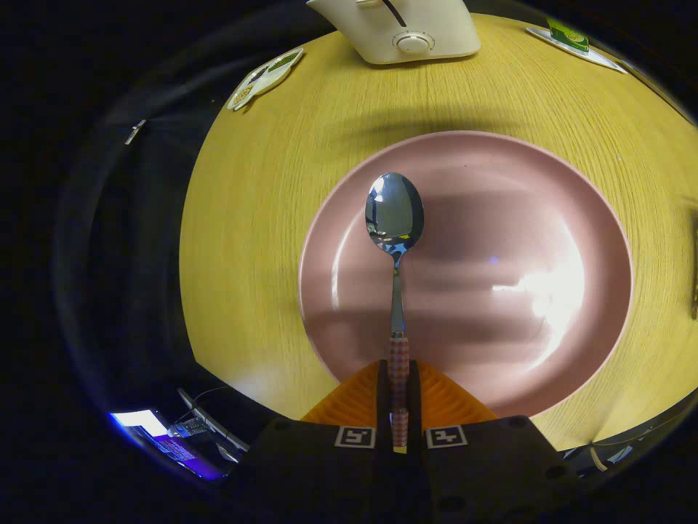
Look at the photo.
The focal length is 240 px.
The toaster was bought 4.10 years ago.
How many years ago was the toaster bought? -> The toaster was bought 4.10 years ago.
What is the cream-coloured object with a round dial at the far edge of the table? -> It looks like a toaster.
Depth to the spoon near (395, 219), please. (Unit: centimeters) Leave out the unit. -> 14.6
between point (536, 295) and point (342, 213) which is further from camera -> point (342, 213)
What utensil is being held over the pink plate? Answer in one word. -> Spoon
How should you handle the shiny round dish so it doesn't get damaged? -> Grip it gently by the rim and set it down softly so it doesn't chip or scratch.
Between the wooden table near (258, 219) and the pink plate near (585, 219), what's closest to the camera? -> pink plate
